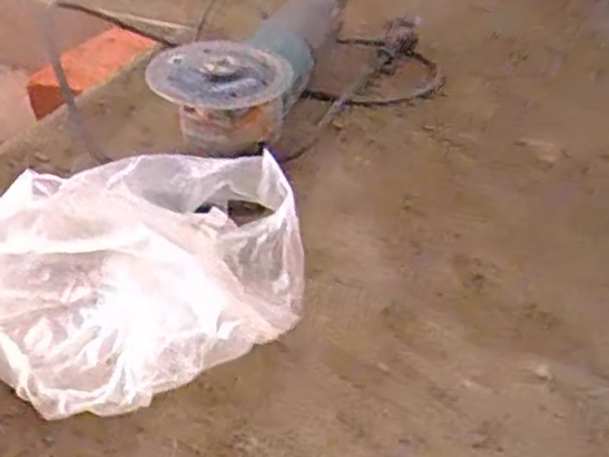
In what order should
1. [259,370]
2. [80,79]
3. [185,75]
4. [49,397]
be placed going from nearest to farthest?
1. [49,397]
2. [259,370]
3. [185,75]
4. [80,79]

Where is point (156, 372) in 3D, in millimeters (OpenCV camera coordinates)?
(-71, 70, 353)

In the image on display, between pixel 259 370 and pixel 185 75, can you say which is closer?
pixel 259 370

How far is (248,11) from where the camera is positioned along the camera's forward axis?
902 mm

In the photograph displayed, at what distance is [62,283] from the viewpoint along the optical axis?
0.409 meters

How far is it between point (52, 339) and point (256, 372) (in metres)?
0.111

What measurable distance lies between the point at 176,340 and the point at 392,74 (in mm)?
450

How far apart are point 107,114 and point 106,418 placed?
33.4 centimetres

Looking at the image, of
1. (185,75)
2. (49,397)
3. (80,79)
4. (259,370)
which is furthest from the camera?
(80,79)

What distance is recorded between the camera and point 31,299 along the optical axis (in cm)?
40.9

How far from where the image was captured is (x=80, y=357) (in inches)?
14.59

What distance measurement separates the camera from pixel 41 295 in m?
0.410

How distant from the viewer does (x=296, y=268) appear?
0.409m

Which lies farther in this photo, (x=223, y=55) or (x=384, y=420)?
(x=223, y=55)

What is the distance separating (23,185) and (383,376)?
238mm

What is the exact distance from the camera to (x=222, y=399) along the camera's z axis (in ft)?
1.222

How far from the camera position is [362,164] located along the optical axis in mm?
596

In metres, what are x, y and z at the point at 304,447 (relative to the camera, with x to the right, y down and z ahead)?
(0.000, 0.103, 0.348)

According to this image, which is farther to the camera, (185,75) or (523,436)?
(185,75)

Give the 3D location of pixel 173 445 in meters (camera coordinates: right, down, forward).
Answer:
(-0.062, 0.103, 0.348)

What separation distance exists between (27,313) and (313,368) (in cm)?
16.1

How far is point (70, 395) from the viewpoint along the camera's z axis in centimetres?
34.5

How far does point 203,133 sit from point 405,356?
0.215 meters
